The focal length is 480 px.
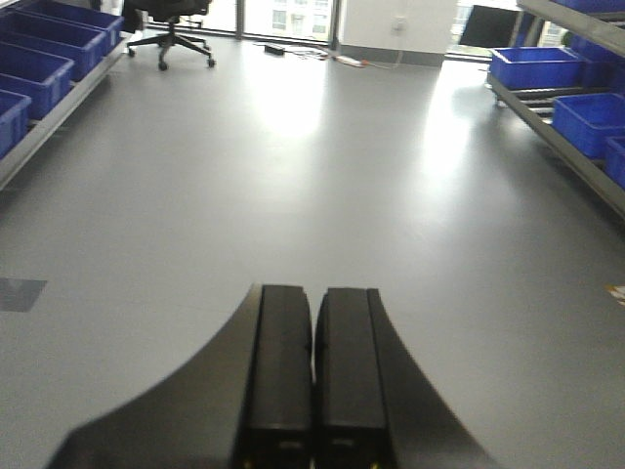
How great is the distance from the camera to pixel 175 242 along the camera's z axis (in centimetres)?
171.8

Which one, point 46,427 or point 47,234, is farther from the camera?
point 47,234

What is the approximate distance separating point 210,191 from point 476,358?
1208mm

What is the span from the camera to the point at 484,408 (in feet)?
4.09

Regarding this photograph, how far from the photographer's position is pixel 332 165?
2.34 meters

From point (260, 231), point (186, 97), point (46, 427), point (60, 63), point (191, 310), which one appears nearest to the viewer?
point (46, 427)

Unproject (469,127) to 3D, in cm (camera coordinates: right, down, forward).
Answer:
(100.4, -51.7, 290.1)

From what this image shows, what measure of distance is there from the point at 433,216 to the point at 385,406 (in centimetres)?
200.0

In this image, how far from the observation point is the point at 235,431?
7.5 centimetres

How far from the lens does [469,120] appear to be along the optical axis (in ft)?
9.84

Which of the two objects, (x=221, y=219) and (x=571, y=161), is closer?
(x=221, y=219)

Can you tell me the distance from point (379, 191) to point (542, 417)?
1.14 m

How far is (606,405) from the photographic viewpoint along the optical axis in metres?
1.29

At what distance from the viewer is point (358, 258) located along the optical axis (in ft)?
5.68

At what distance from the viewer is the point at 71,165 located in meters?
2.14

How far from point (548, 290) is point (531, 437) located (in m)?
0.62

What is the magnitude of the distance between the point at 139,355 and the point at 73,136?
149.9 cm

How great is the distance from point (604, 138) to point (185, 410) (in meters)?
2.56

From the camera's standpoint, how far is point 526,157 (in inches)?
102.26

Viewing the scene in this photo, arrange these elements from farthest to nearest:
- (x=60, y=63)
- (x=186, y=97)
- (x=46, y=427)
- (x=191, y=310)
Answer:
(x=186, y=97), (x=60, y=63), (x=191, y=310), (x=46, y=427)

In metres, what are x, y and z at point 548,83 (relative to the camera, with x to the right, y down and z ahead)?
(1.570, -0.829, 3.097)

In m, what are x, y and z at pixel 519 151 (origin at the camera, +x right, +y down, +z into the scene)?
(1.189, -0.339, 2.655)

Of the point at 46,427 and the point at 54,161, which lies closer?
the point at 46,427
